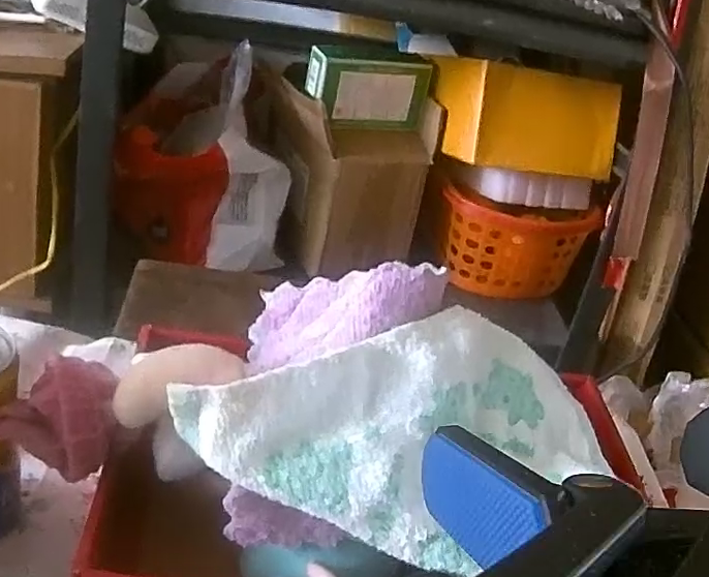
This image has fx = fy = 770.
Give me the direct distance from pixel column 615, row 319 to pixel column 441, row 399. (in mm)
632mm

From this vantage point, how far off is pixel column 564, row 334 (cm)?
Approximately 90.3cm.

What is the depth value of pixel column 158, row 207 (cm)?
82.3cm or so.

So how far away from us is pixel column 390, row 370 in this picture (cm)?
Somewhere near 30.8cm.

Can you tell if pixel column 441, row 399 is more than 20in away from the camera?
no

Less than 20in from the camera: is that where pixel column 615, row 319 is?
no

